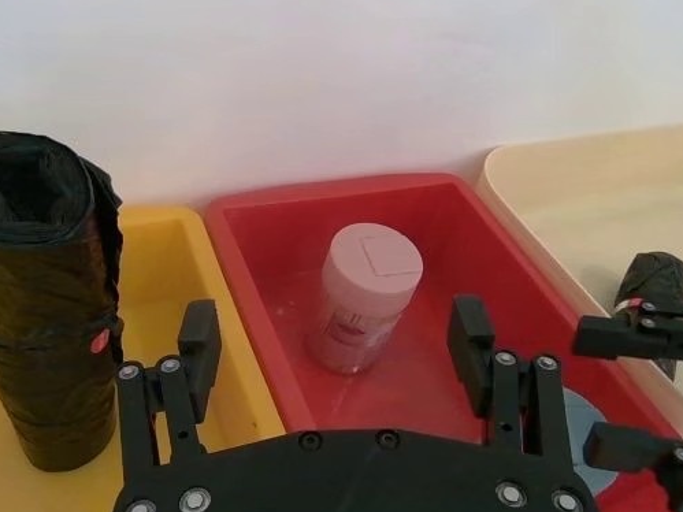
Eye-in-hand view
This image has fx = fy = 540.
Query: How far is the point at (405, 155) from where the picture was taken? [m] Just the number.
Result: 0.364
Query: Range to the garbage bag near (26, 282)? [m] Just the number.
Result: 0.147
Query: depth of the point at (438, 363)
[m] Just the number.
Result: 0.364
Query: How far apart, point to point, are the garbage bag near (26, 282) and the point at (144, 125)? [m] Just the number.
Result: 0.121
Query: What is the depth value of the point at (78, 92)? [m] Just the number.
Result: 0.222
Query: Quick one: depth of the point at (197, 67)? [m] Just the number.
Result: 0.243
